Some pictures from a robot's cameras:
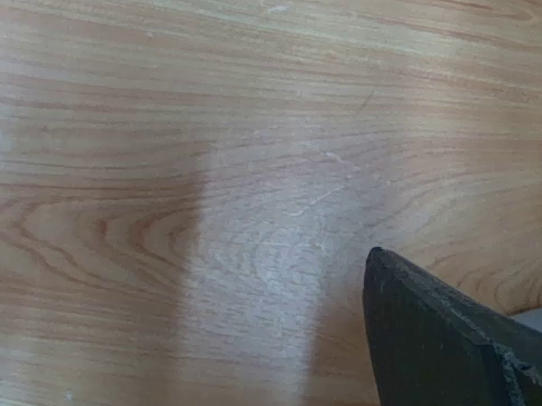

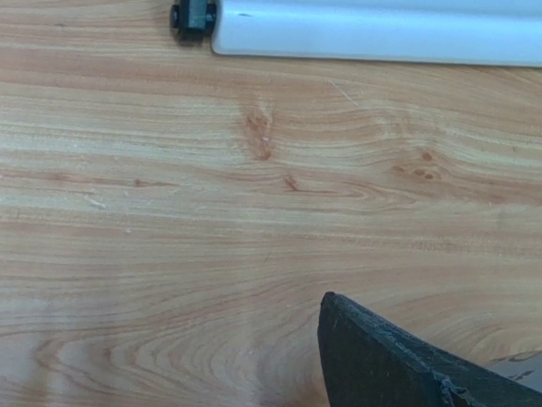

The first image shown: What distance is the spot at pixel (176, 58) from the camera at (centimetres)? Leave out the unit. 20.5
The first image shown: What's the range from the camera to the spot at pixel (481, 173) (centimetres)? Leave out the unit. 23.7
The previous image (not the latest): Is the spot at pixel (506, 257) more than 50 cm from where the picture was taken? No.
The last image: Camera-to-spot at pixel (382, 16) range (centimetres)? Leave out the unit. 32.5
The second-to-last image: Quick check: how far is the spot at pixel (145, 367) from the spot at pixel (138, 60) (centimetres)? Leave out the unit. 8.9
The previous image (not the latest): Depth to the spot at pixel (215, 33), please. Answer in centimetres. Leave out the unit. 20.7
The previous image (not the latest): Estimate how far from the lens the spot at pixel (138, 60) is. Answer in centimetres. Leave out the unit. 20.1
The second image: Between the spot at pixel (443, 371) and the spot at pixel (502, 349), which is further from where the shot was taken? spot at pixel (502, 349)
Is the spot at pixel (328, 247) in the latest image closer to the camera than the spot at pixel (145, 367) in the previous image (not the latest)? No.
